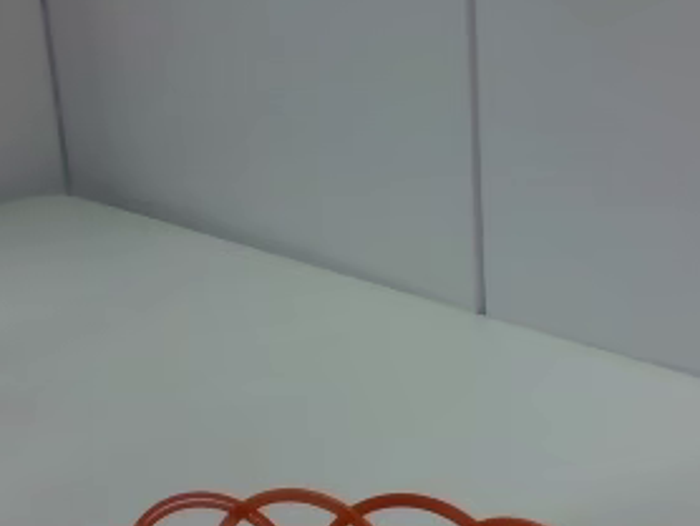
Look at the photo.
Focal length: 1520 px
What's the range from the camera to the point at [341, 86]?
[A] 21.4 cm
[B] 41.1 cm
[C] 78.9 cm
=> C
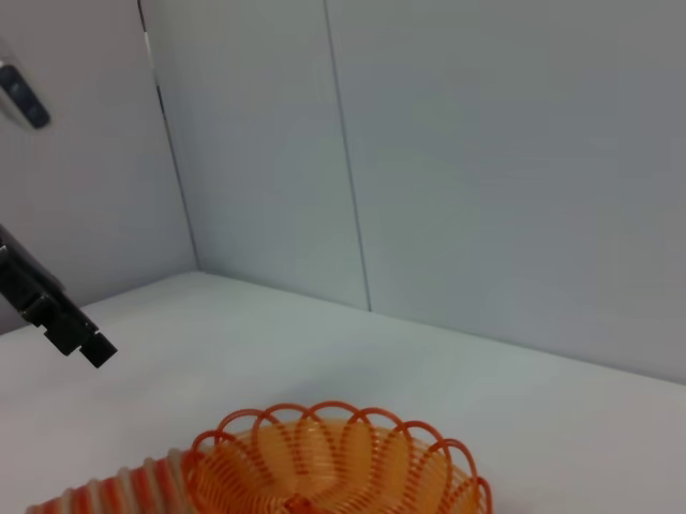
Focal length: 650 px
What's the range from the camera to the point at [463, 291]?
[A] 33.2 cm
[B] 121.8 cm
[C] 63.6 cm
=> C
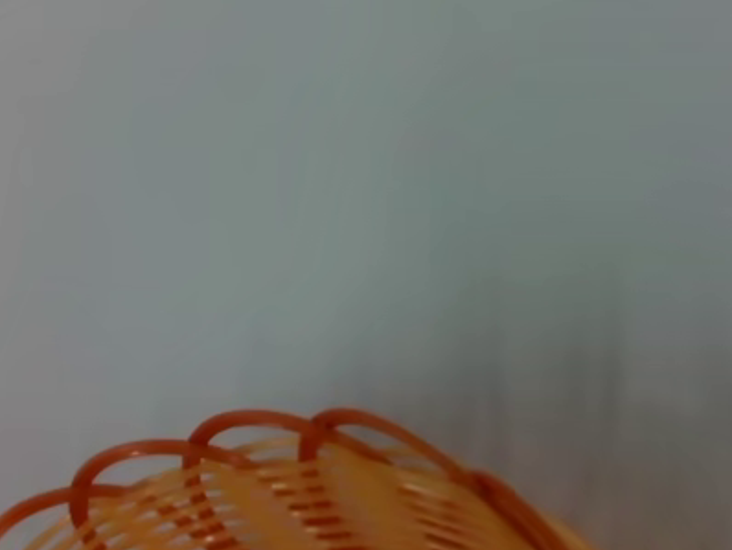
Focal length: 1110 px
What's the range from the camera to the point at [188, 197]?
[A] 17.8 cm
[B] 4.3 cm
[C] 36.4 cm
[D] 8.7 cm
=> C
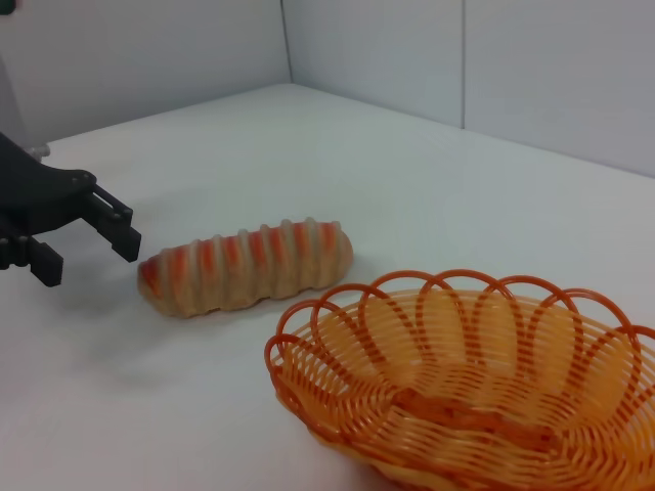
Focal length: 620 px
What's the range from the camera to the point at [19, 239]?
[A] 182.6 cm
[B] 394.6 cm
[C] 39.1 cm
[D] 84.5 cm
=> C
